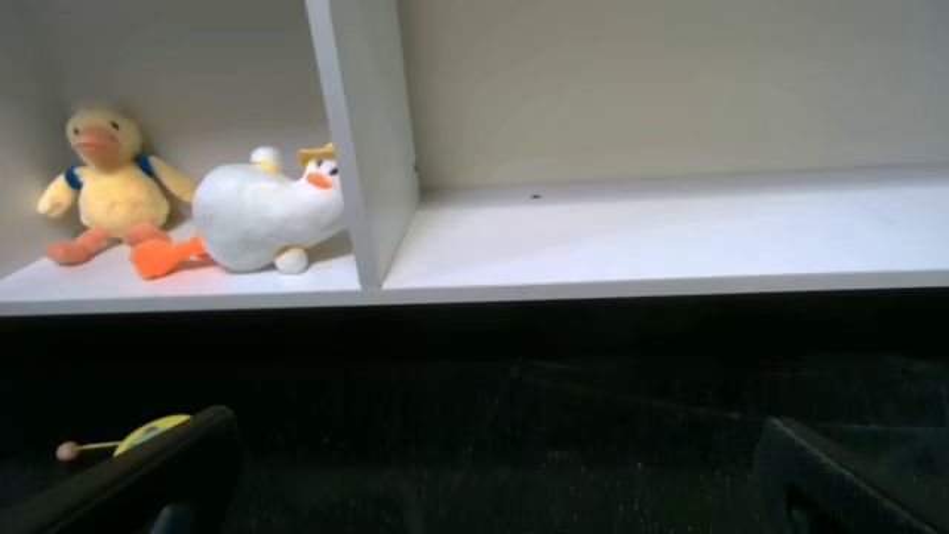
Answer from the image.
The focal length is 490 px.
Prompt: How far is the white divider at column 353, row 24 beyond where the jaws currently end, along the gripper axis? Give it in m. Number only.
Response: 0.245

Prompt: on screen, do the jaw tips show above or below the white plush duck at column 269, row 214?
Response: Below

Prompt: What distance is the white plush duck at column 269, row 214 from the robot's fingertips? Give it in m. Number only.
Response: 0.277

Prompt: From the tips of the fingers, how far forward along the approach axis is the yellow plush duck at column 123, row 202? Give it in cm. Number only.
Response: 30.9

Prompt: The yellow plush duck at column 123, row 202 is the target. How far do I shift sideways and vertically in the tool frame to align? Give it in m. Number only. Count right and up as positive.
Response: -0.301, -0.068

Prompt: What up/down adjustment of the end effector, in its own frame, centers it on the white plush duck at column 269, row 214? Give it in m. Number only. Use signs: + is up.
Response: -0.048

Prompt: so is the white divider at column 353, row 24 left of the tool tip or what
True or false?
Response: True

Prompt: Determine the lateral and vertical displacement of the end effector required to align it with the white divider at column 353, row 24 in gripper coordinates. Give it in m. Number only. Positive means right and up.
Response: -0.075, 0.067

